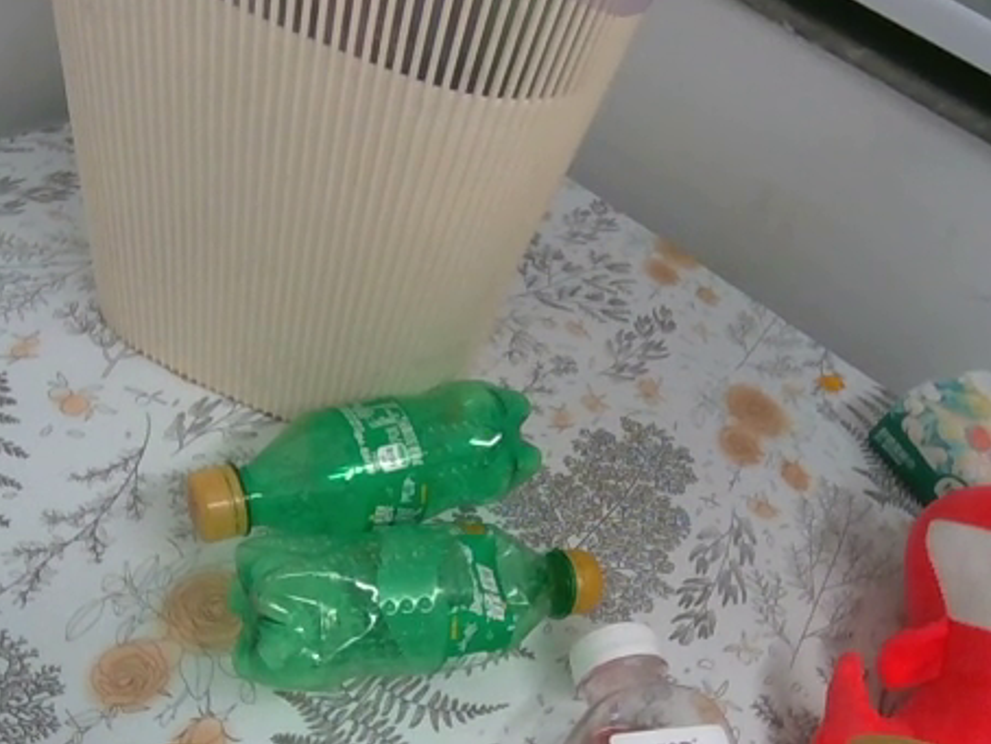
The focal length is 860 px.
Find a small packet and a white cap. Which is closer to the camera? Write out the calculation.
Small packet: at (972, 430), depth: about 53.0 cm
White cap: at (603, 644), depth: about 36.0 cm
Comparison: 36.0 < 53.0
Closer: white cap
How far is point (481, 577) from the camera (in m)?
0.34
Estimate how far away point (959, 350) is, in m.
0.72
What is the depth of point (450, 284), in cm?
37.5
